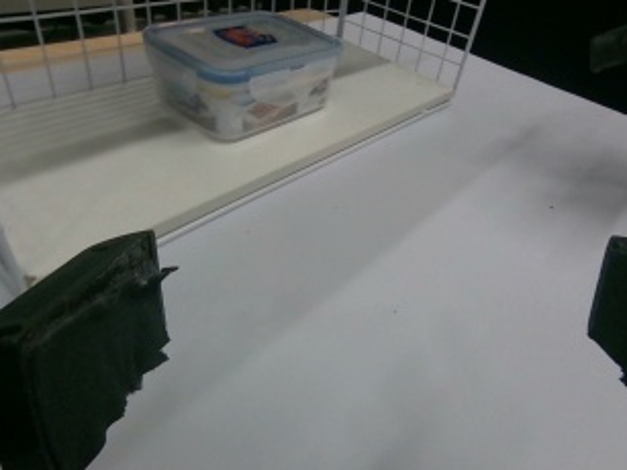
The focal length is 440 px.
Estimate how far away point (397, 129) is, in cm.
38.0
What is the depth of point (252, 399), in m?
0.18
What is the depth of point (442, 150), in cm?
36.7
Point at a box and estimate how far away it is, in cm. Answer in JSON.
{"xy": [244, 66], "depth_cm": 26.8}
